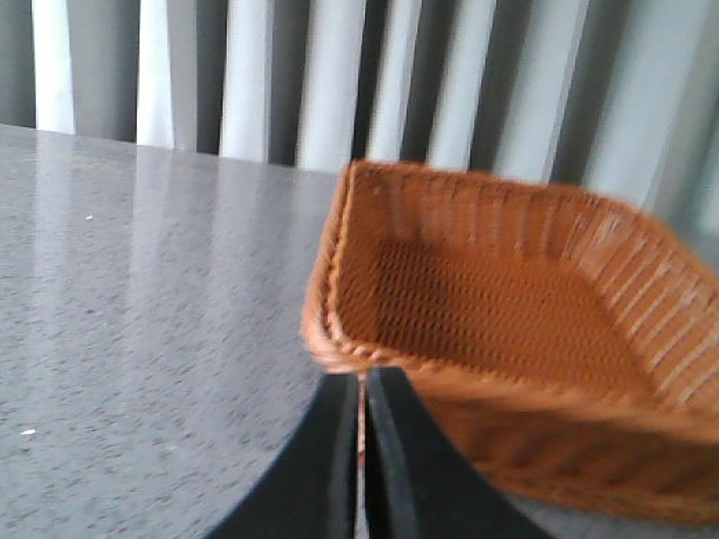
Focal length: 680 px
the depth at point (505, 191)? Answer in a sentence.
The camera sees point (505, 191) at a depth of 551 millimetres.
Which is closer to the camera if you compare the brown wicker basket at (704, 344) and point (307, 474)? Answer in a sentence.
Looking at the brown wicker basket at (704, 344) and point (307, 474), what sits nearer the lens is point (307, 474).
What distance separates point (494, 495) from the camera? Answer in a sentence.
The camera sees point (494, 495) at a depth of 76 millimetres.
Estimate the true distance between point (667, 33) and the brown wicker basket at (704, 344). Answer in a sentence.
Going straight from point (667, 33) to the brown wicker basket at (704, 344) covers 438 millimetres.
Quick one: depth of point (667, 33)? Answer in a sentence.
From the viewpoint of this photo, point (667, 33) is 693 millimetres away.
